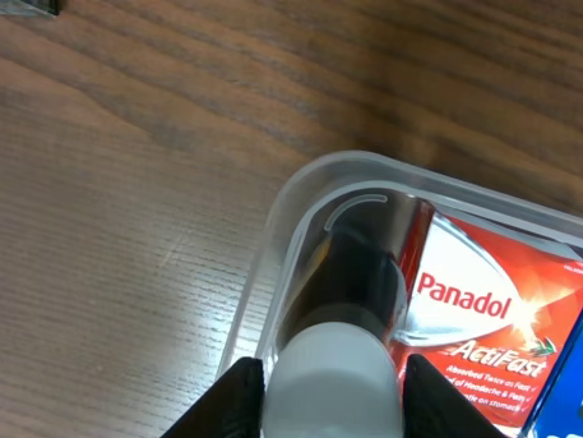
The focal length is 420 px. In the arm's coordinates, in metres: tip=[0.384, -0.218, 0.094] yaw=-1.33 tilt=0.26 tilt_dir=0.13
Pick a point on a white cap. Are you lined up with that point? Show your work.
White cap: pixel (332, 409)
Where the gripper would land: (318, 377)
Error right in the image ≈ 0.001 m
Error up in the image ≈ 0.009 m (measured parallel to the ground, though from here the point appears below the landing spot)
Image right, in the arm's axes = (cos(yaw), sin(yaw)) = (cos(-1.33), sin(-1.33)) = (0.238, -0.971)
Image up, in the arm's axes = (-sin(yaw), cos(yaw)) = (0.971, 0.238)
Move = error right × image right + error up × image up = 0.001 × (0.238, -0.971) + 0.009 × (0.971, 0.238) = (0.009, 0.001) m
Target = tip + move = (0.384, -0.218) + (0.009, 0.001) = (0.393, -0.217) m
Length of the move = √(0.009² + 0.001²) = 0.009 m
Lined up (within 0.02 m)? 0.009 < 0.02, so yes
